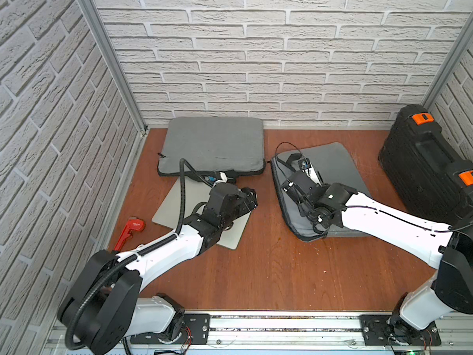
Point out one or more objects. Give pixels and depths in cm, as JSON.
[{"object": "black plastic tool case", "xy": [428, 177], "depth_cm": 84.8}]
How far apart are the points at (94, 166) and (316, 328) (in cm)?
83.4
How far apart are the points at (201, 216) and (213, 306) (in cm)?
30.1
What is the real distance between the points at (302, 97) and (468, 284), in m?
0.86
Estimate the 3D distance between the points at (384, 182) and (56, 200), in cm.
104.9
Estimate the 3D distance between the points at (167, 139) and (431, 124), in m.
0.94
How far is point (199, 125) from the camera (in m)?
1.22
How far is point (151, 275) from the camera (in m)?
0.49
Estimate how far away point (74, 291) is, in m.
0.44
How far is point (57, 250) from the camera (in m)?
0.76
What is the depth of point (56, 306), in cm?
76.7
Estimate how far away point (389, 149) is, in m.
1.01
